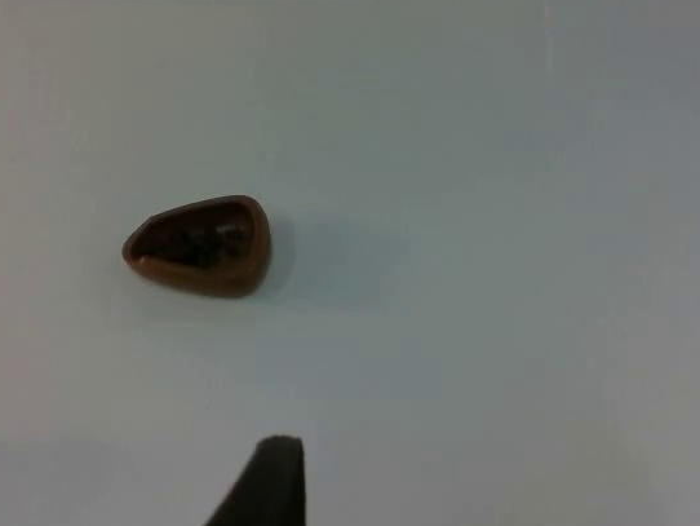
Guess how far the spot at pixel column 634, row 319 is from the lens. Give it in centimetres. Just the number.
47
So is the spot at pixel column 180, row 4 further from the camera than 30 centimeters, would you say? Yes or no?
Yes
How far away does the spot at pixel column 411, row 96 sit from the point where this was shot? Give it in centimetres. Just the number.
62
